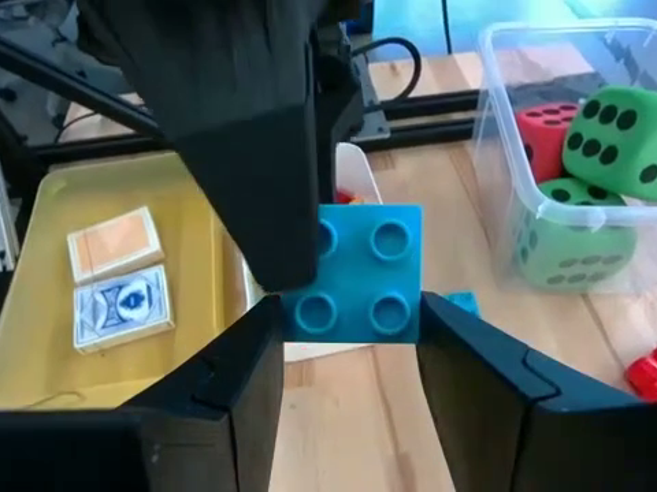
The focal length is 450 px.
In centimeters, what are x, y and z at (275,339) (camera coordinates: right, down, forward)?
(-1.0, 1.8, 8.7)

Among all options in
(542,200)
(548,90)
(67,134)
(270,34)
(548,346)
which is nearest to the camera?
(270,34)

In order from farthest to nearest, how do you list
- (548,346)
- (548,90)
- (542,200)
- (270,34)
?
(548,90) > (548,346) > (542,200) > (270,34)

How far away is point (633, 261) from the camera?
387 mm

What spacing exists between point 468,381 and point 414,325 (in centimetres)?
2.4

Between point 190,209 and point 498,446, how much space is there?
0.487 meters

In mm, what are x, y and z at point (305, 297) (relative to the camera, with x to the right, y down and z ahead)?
(-5, 11, 96)

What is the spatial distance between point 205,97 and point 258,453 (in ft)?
0.217

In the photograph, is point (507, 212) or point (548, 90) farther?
point (548, 90)

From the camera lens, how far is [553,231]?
0.358 m

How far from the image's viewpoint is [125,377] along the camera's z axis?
0.402 meters

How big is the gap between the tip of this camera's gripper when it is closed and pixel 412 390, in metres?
0.309

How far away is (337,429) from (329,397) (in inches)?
1.11

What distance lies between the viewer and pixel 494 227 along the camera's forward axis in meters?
0.453

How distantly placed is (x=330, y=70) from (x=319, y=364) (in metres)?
0.287

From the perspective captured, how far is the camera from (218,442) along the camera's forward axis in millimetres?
54

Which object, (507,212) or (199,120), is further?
(507,212)

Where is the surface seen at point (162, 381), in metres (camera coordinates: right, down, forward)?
(-0.024, 0.020, 0.064)

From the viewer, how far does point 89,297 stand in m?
0.430

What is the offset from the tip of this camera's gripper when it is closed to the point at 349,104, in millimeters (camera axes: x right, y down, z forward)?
(0, -69, 53)

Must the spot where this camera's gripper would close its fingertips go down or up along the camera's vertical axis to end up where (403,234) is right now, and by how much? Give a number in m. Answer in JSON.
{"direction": "up", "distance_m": 0.020}

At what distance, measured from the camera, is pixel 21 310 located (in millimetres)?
395

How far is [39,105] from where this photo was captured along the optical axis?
6.777 ft

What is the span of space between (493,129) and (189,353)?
1.179ft

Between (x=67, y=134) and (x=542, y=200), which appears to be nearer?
(x=542, y=200)

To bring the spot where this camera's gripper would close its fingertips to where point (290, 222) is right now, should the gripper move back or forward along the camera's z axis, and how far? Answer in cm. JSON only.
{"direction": "back", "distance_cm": 1.9}

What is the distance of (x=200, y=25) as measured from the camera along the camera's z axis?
86 mm
